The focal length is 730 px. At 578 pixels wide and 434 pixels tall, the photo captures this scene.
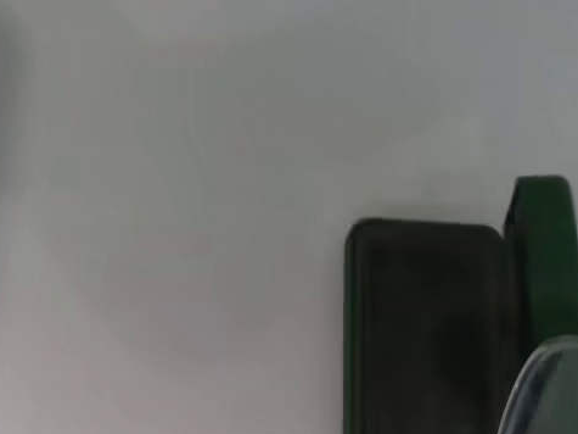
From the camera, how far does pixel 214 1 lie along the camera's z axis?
33.3 cm

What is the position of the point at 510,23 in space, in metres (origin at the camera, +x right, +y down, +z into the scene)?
(0.106, -0.092, 0.350)

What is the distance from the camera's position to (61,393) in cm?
27.2

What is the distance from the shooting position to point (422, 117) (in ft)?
1.07

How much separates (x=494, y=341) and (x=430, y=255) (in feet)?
0.14

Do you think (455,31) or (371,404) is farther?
(455,31)

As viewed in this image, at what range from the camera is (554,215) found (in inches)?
9.39

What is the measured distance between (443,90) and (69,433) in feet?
0.69

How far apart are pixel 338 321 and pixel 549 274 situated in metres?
0.09

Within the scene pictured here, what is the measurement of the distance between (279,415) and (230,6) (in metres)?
0.18

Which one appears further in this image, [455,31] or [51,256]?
[455,31]

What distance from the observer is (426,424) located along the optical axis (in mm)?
281

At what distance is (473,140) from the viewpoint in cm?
32.7

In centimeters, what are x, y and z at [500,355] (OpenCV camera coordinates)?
(8.4, 5.5, 29.2)

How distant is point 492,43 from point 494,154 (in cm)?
5.7

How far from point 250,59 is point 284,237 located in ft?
0.27

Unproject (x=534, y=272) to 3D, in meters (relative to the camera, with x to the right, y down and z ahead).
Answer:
(0.078, 0.018, 0.233)

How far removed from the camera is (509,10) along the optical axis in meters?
0.35

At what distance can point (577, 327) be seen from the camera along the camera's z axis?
22.7 cm

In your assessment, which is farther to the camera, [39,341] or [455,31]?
[455,31]

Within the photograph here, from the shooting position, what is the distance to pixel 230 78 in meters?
0.32
